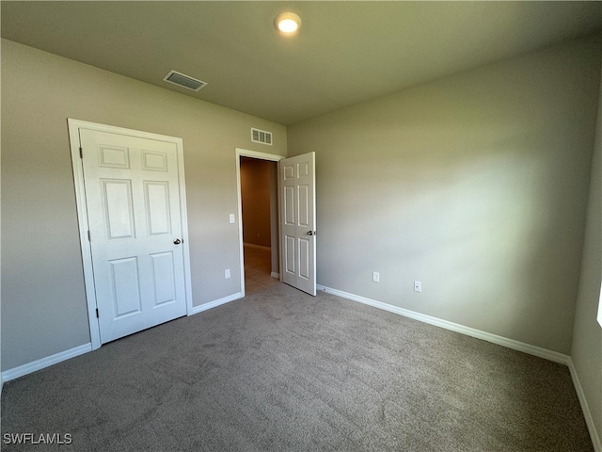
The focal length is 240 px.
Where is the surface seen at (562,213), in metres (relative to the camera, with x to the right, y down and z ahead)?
(2.10, -0.10, 1.88)

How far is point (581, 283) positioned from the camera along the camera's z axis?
5.90 feet

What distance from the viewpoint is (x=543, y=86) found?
190cm

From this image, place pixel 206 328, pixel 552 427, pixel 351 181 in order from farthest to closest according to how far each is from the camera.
pixel 351 181 → pixel 206 328 → pixel 552 427

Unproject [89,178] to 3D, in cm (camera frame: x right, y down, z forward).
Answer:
(-188, -42, 210)

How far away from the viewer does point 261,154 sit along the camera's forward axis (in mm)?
3520

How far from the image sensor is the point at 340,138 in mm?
3199

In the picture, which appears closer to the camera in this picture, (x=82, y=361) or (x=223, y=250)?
(x=82, y=361)

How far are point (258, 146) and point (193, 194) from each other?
121 centimetres

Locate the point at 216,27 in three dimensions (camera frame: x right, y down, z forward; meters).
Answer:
(-0.59, -1.38, 1.63)

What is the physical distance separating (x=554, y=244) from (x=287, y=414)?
2.45 m

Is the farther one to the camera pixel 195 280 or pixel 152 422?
pixel 195 280

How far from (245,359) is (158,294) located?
1288 mm

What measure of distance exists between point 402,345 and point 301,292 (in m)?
1.62

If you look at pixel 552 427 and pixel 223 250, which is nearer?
pixel 552 427

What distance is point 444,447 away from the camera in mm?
1304

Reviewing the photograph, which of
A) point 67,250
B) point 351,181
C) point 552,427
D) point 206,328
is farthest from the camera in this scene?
point 351,181

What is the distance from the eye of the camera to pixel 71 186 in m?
2.03

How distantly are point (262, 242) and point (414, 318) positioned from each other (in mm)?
4787

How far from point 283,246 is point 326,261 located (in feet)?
2.59

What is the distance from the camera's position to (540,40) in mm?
1792

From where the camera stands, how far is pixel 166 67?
2111mm

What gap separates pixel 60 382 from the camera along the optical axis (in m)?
1.80
